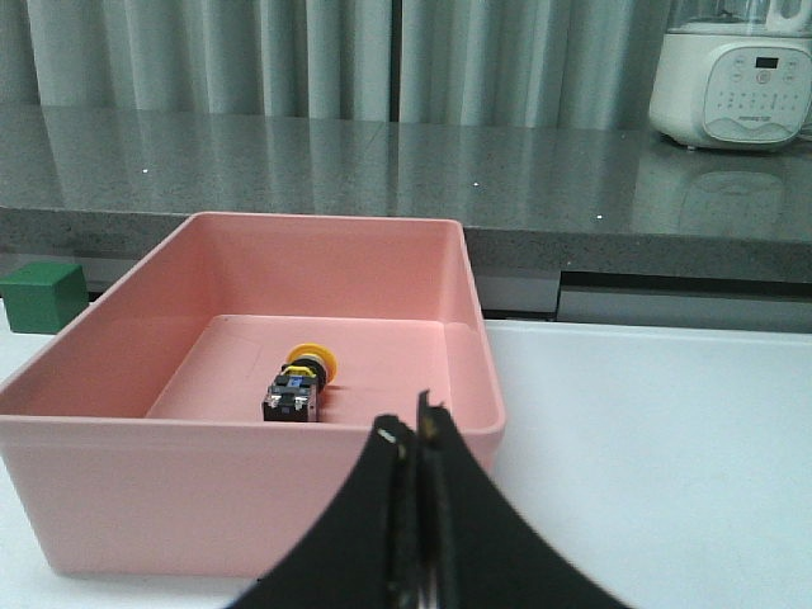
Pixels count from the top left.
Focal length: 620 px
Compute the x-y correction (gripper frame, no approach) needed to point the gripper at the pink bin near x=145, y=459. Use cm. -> left: 12.0 cm, down: 10.1 cm
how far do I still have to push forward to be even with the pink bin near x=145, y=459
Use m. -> 0.141 m
